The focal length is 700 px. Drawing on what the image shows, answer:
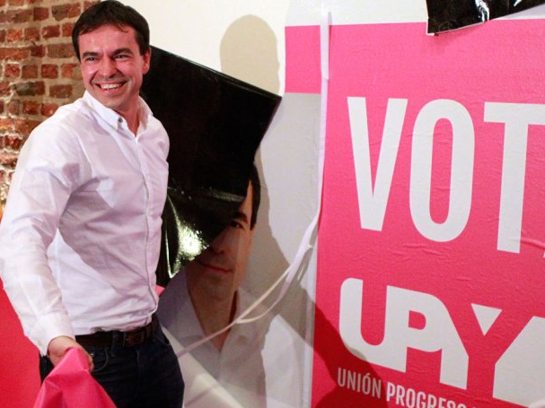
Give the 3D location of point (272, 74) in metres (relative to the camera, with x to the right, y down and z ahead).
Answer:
(0.00, -0.37, 2.00)

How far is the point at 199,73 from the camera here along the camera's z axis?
6.81ft

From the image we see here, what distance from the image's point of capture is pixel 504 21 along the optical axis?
1622mm

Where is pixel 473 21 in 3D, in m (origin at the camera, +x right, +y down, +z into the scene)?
(0.46, -0.42, 1.65)

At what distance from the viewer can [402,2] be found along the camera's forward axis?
174 centimetres

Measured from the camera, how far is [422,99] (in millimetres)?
1751

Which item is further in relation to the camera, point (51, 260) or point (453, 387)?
point (453, 387)

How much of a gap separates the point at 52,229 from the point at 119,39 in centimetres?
47

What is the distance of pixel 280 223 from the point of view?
2026mm

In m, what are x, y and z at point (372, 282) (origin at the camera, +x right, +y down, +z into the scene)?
(0.26, 0.21, 1.86)

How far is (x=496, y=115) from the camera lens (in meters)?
1.65

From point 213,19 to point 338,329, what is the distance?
991 mm

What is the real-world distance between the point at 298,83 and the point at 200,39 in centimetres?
39

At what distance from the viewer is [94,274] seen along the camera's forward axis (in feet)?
4.85

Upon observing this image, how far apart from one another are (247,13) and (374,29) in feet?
1.37

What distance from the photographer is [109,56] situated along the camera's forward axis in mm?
1530

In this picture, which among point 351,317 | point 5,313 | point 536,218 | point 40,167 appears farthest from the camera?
point 5,313

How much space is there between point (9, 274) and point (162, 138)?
0.56 metres

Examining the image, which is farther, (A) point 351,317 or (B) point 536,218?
(A) point 351,317

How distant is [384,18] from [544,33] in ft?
1.26

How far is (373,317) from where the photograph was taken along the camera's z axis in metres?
1.87

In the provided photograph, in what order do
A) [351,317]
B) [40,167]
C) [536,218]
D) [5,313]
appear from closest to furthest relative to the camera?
[40,167]
[536,218]
[351,317]
[5,313]
